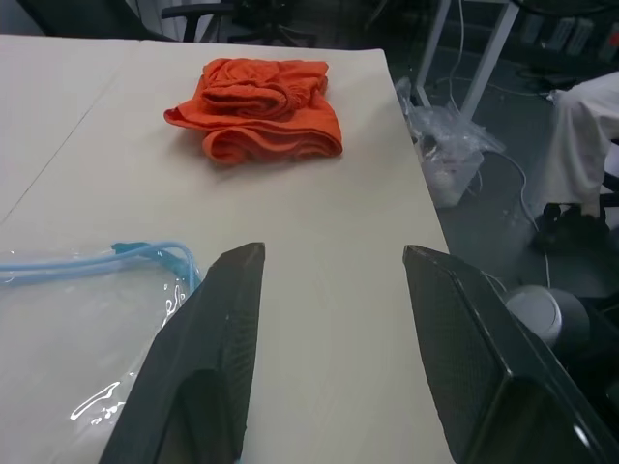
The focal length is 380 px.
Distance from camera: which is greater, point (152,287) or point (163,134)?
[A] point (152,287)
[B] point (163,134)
[B] point (163,134)
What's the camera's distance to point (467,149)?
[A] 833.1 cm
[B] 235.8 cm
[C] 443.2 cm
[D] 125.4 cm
[D] 125.4 cm
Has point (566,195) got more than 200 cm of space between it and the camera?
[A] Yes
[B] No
[B] No
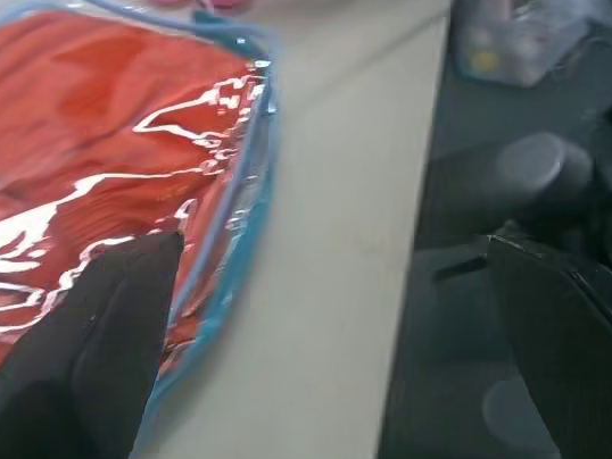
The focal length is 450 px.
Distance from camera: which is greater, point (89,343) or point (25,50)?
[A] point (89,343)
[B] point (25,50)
[B] point (25,50)
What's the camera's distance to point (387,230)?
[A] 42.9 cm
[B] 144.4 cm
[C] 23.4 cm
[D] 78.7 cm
[C] 23.4 cm
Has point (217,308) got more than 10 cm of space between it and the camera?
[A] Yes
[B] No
[A] Yes
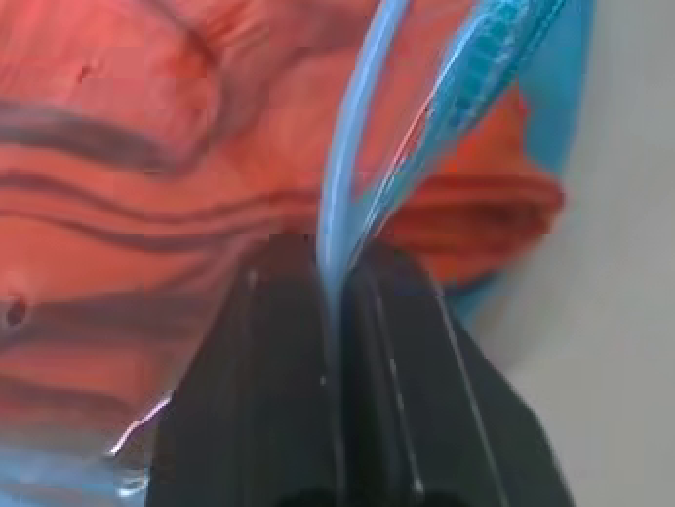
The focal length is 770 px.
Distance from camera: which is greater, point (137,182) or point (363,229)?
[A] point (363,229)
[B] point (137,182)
[B] point (137,182)
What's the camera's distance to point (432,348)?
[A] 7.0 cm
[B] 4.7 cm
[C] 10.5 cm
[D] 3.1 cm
[A] 7.0 cm
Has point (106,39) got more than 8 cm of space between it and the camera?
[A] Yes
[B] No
[A] Yes
